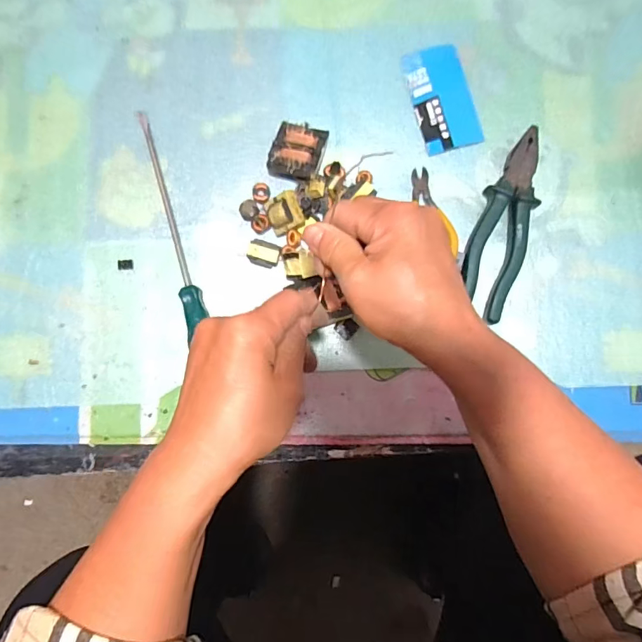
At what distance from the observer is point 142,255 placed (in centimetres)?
46.7

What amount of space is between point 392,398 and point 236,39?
0.411 metres

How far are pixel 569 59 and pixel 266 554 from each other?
0.766 meters

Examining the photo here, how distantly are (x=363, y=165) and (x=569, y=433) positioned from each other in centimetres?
32.6

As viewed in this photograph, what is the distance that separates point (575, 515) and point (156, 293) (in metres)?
0.405

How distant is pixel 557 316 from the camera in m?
0.448

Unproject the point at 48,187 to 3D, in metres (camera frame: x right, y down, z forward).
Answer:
(-0.285, -0.140, 0.473)

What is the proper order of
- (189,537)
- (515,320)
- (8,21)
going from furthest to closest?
1. (8,21)
2. (515,320)
3. (189,537)

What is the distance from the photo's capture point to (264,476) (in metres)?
0.732

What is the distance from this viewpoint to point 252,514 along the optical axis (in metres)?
0.721

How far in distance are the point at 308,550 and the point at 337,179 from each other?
579mm

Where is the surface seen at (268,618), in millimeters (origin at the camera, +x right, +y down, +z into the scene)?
(-80, 456, 694)

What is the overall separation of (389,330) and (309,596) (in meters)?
0.627

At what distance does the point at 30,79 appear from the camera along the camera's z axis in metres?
0.484

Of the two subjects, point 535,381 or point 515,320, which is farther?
point 515,320

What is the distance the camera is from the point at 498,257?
1.507 ft

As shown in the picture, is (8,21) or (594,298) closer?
(594,298)

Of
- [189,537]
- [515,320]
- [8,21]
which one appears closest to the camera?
[189,537]

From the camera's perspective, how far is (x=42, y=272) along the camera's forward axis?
0.468 metres

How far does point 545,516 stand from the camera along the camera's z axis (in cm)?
24.7

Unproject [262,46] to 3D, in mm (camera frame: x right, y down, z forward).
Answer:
(-62, -291, 480)

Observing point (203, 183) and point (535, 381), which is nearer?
point (535, 381)

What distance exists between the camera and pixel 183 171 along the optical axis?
18.61 inches
